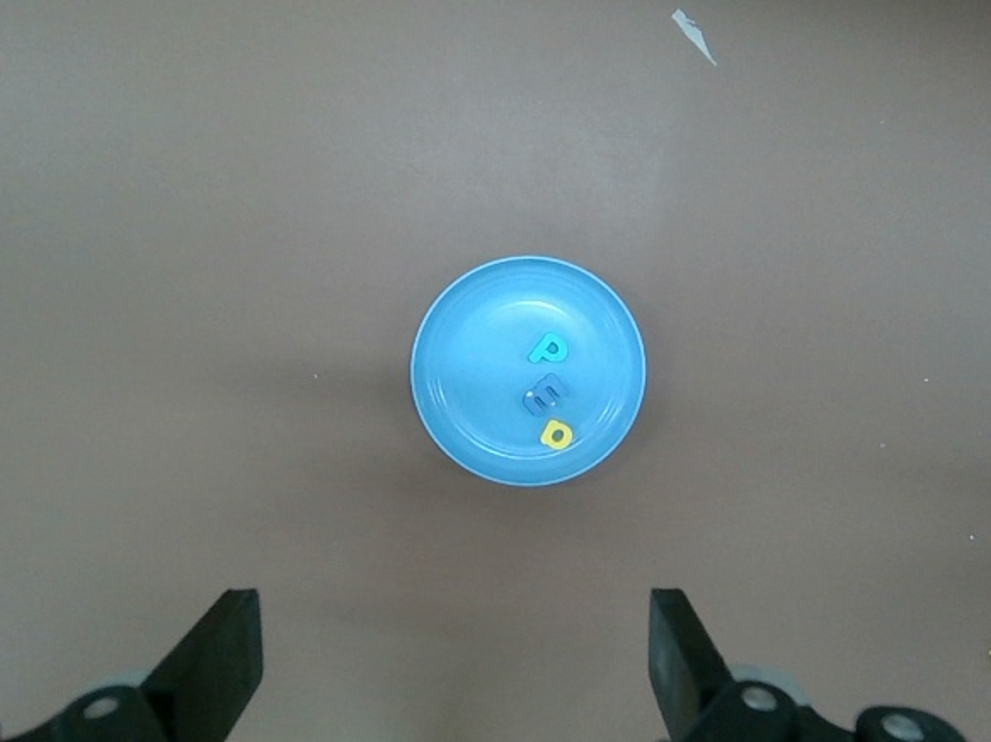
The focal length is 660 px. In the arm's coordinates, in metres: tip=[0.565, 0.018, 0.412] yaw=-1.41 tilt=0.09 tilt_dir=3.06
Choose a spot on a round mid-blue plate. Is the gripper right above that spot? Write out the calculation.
Round mid-blue plate: pixel (530, 351)
Going straight down, the gripper lands at: (498, 340)
Gap right in the image: about 0.028 m
Gap up in the image: about -0.010 m
Image right, in the arm's axes = (cos(yaw), sin(yaw)) = (cos(-1.41), sin(-1.41)) = (0.160, -0.987)
Image up, in the arm's axes = (-sin(yaw), cos(yaw)) = (0.987, 0.160)
Move = gap right * image right + gap up * image up = 0.028 * (0.160, -0.987) + (-0.010) * (0.987, 0.160) = (-0.005, -0.029) m
Target = tip + move = (0.565, 0.018) + (-0.005, -0.029) = (0.560, -0.011) m
Distance to move = sqrt((-0.005)^2 + (-0.029)^2) = 0.029 m
Lined up (within 0.02 m)? 0.029 >= 0.02, so no
